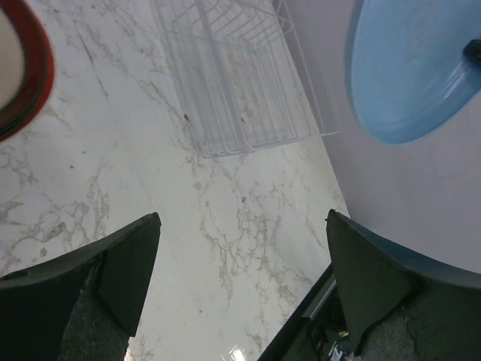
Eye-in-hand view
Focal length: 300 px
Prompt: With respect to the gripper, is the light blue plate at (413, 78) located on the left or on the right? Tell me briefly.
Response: Right!

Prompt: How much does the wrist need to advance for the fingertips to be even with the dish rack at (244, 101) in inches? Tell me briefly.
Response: 15.6 inches.

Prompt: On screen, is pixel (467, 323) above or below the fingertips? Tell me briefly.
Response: In the photo, pixel (467, 323) is below the fingertips.

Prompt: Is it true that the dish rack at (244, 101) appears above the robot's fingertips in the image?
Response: Yes.

